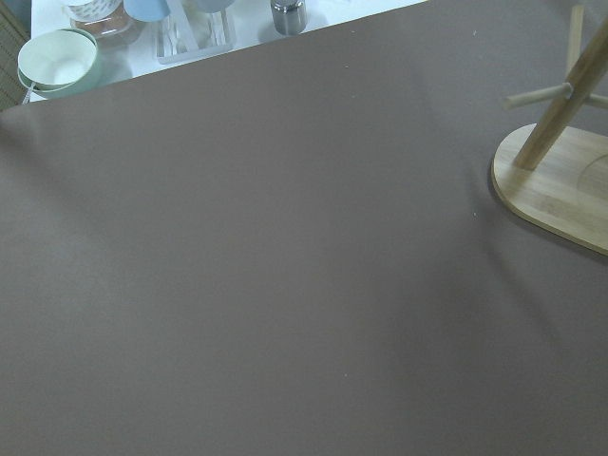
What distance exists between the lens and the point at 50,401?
453mm

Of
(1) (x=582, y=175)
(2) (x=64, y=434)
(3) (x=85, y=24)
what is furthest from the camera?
(3) (x=85, y=24)

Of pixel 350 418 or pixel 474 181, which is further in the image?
pixel 474 181

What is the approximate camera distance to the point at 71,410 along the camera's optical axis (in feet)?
1.466

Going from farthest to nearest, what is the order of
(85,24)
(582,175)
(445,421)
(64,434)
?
(85,24) > (582,175) > (64,434) > (445,421)

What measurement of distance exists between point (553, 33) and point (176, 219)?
53.8 cm

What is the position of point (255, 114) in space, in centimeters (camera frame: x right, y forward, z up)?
(-6.4, 57.0, 15.0)

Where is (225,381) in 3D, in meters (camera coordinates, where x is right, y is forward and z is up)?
(-0.079, 0.444, -0.152)

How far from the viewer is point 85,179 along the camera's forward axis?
0.557 m

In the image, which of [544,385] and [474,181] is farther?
[474,181]

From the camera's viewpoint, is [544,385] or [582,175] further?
[582,175]

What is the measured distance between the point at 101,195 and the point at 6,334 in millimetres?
187

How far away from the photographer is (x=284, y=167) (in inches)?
21.06

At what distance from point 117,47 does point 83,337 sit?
0.533 metres

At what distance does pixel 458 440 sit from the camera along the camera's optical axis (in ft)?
1.325

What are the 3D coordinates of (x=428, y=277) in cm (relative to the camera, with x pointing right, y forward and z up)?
(13.1, 46.5, -5.0)

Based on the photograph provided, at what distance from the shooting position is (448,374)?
42.6cm

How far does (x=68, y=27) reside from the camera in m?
0.787

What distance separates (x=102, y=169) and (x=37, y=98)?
27.7cm

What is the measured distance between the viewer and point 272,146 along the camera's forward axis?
548mm

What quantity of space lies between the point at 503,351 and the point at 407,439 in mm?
126

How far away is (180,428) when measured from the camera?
0.430 metres

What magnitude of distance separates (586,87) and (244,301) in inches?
14.74
